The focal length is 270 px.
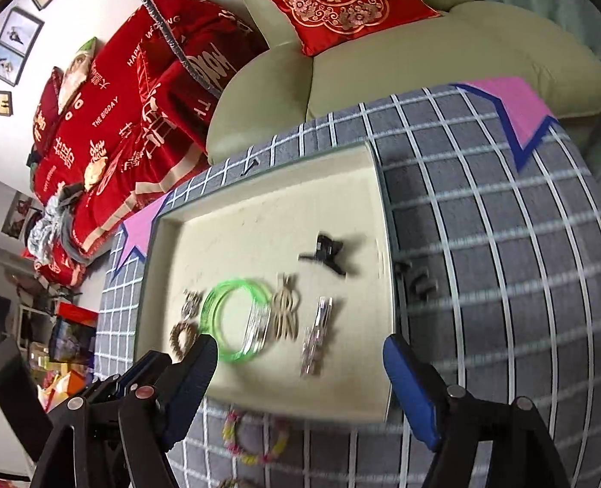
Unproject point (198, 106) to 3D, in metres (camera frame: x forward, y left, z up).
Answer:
(0.642, 0.286, 0.398)

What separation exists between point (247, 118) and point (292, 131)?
24.9 centimetres

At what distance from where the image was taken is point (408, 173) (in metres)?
0.216

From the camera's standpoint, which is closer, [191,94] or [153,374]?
[153,374]

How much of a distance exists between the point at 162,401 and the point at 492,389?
0.623ft

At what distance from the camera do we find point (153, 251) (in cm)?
31.5

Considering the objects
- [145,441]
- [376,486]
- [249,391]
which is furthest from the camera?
[249,391]

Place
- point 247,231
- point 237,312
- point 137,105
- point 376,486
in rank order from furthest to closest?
1. point 137,105
2. point 247,231
3. point 237,312
4. point 376,486

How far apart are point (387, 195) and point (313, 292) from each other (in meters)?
0.104

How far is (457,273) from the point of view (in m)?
0.167

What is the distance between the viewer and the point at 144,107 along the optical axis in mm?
612

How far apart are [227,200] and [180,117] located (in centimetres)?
53.5

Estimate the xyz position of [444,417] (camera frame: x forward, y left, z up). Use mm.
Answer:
(58, -44, -51)

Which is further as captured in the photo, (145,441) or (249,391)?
(249,391)

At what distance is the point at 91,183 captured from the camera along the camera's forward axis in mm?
1263

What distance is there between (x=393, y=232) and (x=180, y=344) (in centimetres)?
24.0

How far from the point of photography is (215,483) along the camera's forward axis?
18.0cm

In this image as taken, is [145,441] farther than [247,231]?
No

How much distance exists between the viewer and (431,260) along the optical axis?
180 millimetres

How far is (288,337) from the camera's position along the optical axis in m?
0.207

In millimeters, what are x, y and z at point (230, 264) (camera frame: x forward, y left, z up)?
(267, 72, -21)

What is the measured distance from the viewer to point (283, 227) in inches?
9.95

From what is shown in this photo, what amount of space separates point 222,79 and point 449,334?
39.92 inches
